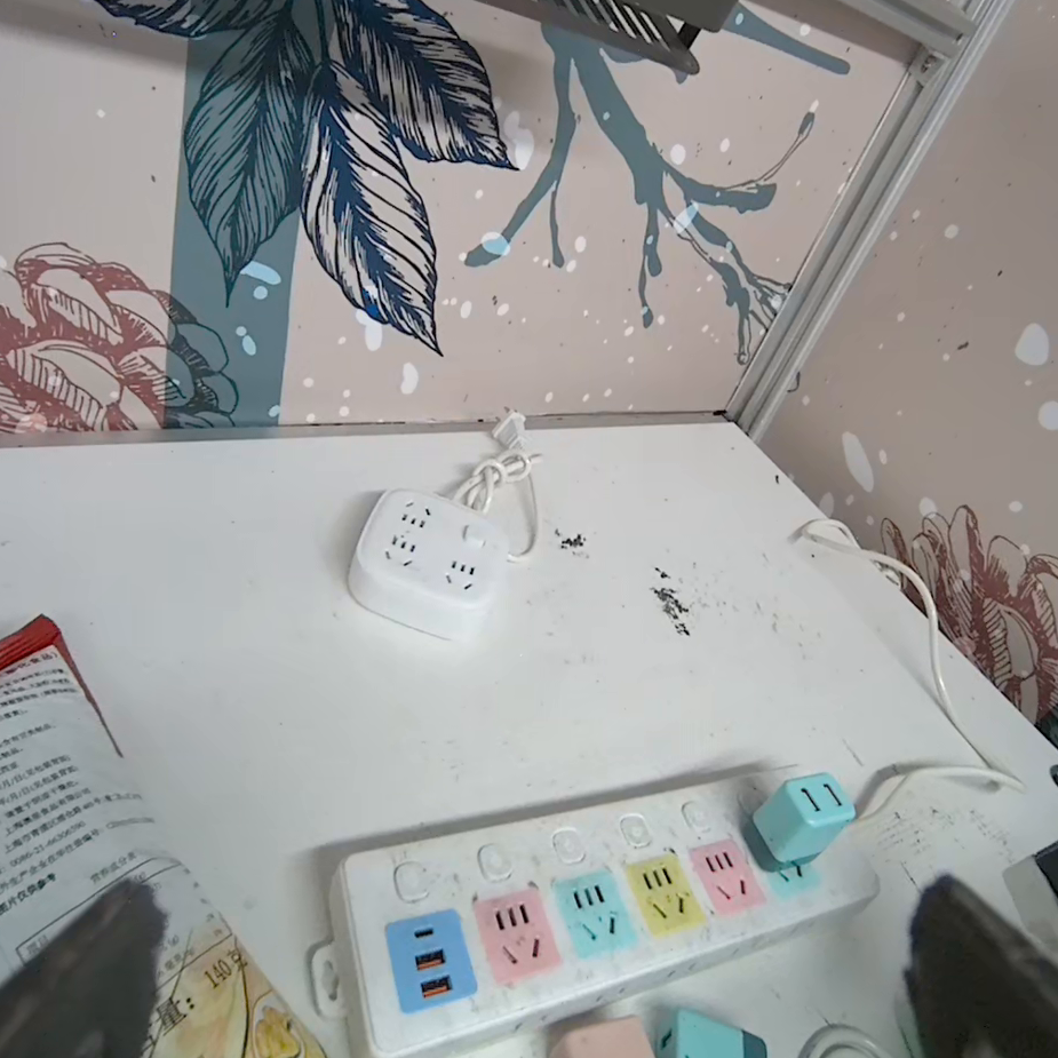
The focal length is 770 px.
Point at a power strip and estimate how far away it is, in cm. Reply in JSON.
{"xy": [500, 927], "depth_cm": 34.8}
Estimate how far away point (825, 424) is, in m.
0.883
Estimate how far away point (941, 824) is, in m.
0.536
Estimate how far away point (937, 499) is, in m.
0.773
